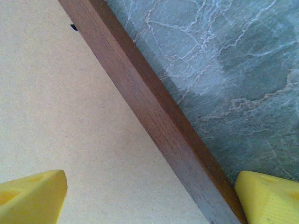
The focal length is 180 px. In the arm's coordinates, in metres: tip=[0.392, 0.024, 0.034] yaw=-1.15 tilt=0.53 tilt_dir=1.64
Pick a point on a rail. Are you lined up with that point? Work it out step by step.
Rail: at (154, 112)
Going straight down, the gripper lands at: (166, 162)
Offset right in the image ≈ -0.001 m
Offset up in the image ≈ 0.035 m
Image right, in the arm's axes = (cos(yaw), sin(yaw)) = (cos(-1.15), sin(-1.15)) = (0.408, -0.913)
Image up, in the arm's axes = (-sin(yaw), cos(yaw)) = (0.913, 0.408)
Move = offset right · image right + offset up · image up = -0.001 · (0.408, -0.913) + 0.035 · (0.913, 0.408) = (0.032, 0.015) m
Goal = tip + move = (0.392, 0.024) + (0.032, 0.015) = (0.424, 0.039) m
Distance to move = √(0.032² + 0.015²) = 0.035 m
Lined up (within 0.02 m)? 0.035 ≥ 0.02, so no
